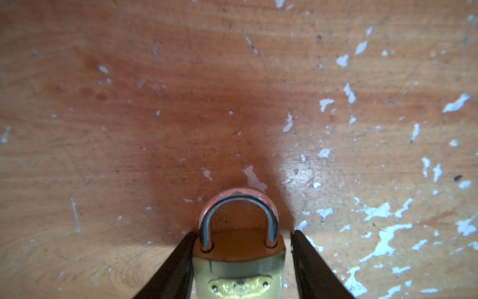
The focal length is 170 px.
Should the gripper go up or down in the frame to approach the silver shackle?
up
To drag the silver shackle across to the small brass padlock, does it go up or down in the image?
down
